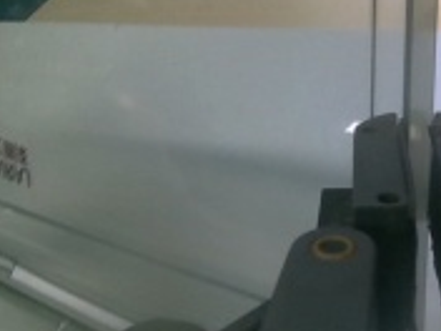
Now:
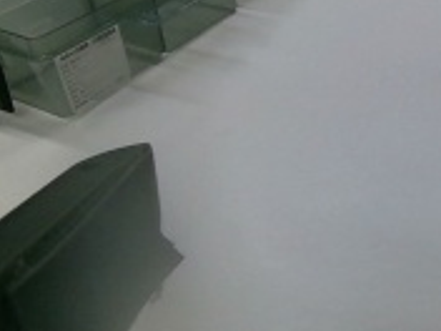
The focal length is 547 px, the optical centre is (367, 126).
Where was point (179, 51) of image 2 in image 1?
out of view
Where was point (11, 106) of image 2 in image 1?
out of view
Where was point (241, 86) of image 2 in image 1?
out of view
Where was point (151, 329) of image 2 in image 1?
out of view
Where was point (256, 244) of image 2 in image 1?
out of view
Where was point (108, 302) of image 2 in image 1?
on the gripper
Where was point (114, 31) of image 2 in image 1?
out of view
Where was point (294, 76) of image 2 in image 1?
out of view
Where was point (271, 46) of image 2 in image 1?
out of view
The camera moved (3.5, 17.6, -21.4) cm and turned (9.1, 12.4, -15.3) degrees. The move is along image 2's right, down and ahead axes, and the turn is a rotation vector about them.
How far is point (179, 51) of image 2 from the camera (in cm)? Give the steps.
Match in image 1: out of view, so can't triangulate
Depth by eye ≈ 28.9 cm
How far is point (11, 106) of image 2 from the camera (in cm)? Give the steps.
Match in image 1: out of view, so can't triangulate
Depth by eye ≈ 23.8 cm
